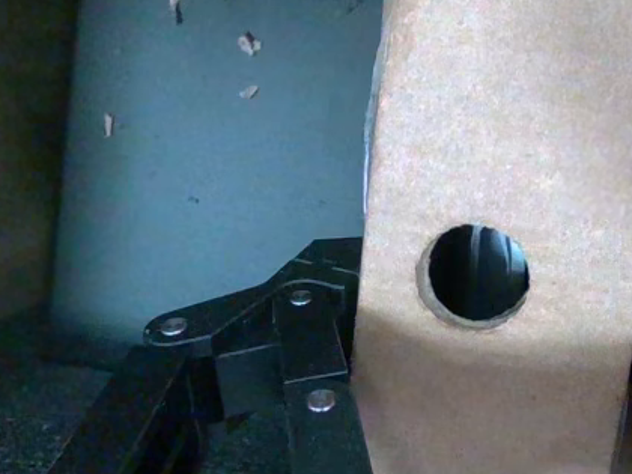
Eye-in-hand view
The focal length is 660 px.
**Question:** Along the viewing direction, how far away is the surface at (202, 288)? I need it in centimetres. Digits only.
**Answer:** 27.8

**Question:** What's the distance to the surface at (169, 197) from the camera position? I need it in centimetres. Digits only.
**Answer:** 27.3

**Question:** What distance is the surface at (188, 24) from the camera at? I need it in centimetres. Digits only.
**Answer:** 25.7

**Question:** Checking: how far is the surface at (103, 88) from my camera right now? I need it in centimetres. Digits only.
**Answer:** 27.1

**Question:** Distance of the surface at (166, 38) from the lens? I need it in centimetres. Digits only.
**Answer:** 26.0

